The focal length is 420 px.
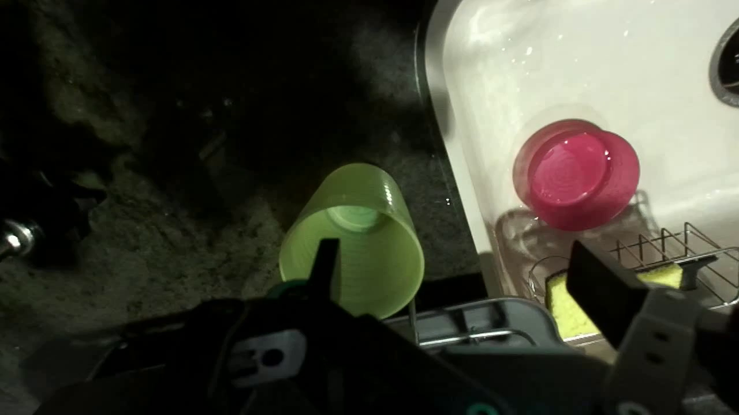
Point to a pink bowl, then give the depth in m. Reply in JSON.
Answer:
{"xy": [577, 172], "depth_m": 0.506}

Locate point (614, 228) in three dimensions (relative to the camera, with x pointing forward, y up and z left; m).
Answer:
(0.531, -0.024, -0.303)

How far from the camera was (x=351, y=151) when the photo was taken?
0.920 ft

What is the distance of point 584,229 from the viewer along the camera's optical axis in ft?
1.630

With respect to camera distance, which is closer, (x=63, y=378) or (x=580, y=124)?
(x=63, y=378)

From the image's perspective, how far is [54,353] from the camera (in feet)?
1.227

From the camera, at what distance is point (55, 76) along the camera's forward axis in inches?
10.39

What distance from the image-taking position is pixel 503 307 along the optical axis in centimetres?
30.2

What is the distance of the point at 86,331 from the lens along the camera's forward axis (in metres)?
0.360

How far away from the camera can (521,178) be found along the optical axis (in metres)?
0.499

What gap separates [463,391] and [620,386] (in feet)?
0.090

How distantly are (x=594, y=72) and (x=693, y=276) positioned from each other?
234mm

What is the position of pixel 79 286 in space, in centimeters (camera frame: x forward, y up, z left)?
(33.9, -6.2, 23.4)

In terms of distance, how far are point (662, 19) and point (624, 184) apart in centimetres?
17.5

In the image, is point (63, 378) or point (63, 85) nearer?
point (63, 85)

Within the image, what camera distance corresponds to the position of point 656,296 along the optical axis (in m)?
0.114

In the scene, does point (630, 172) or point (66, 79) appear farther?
point (630, 172)

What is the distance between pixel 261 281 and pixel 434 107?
185 mm
